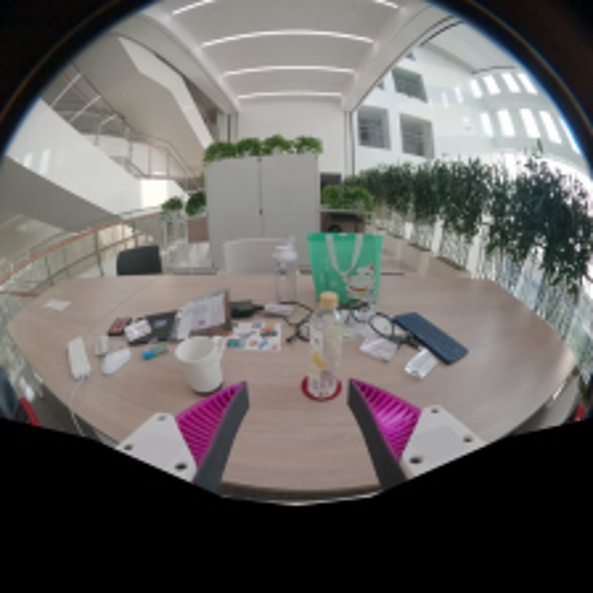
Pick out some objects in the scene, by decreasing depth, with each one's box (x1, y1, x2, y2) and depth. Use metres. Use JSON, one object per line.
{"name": "white cabinet", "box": [204, 154, 320, 267], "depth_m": 2.845}
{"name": "black chair", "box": [116, 246, 161, 275], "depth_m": 1.494}
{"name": "green tote bag", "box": [307, 233, 384, 304], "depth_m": 0.781}
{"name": "clear water bottle", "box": [273, 238, 296, 304], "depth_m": 0.779}
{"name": "black cable", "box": [283, 302, 315, 344], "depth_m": 0.677}
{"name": "sticker sheet", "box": [228, 320, 281, 352], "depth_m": 0.661}
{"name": "dark blue keyboard", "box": [392, 312, 469, 363], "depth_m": 0.624}
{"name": "black cable", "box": [368, 312, 421, 349], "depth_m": 0.624}
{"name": "white mug", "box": [175, 336, 225, 394], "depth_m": 0.469}
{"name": "white computer mouse", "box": [101, 349, 130, 373], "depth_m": 0.464}
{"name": "clear water bottle", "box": [307, 291, 344, 400], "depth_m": 0.383}

